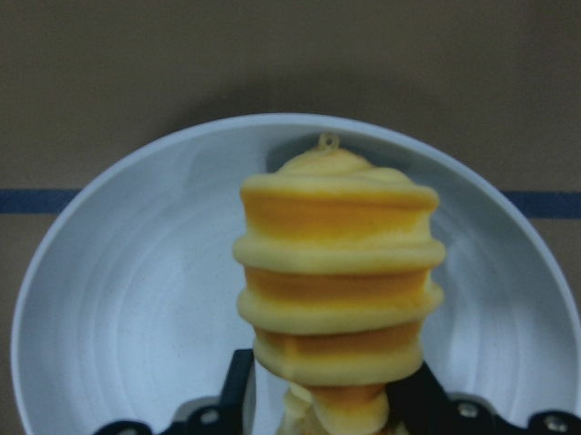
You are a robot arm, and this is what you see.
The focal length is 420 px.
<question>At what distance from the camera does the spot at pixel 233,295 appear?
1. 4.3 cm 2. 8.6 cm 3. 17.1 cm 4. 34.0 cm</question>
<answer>3</answer>
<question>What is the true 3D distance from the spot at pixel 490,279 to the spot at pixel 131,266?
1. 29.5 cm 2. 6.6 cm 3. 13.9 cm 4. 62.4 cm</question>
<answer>3</answer>
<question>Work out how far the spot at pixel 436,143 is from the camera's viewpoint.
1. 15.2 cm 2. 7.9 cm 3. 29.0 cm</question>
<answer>1</answer>
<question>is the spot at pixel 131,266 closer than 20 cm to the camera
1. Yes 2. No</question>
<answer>1</answer>
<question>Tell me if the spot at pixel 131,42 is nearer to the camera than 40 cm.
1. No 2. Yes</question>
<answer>2</answer>
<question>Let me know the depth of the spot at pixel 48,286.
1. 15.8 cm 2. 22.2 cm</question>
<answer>1</answer>
